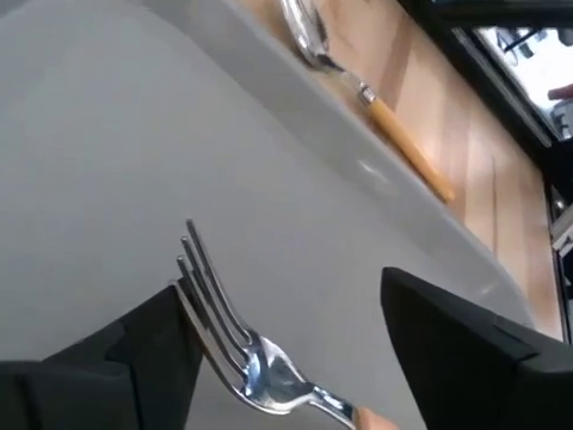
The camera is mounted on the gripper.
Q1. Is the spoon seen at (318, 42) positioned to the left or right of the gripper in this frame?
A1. Pretty sure it's right.

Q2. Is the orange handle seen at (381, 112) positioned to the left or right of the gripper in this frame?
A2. Pretty sure it's right.

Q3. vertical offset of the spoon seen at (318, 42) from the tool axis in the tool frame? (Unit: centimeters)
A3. The up/down move of the end effector in its own frame that lines it up with the spoon seen at (318, 42) is 7.7 cm up.

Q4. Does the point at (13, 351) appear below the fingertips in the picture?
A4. Yes.

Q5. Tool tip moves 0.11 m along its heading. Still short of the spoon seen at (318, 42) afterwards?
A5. yes

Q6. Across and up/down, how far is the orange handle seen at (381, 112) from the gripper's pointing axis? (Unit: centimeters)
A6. Move the gripper 7.0 cm right and 3.4 cm up.

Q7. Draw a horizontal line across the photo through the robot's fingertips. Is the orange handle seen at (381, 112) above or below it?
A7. In the photo, the orange handle seen at (381, 112) is above the robot's fingertips.

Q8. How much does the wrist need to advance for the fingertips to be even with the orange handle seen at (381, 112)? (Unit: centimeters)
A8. That'd be 16.9 cm.

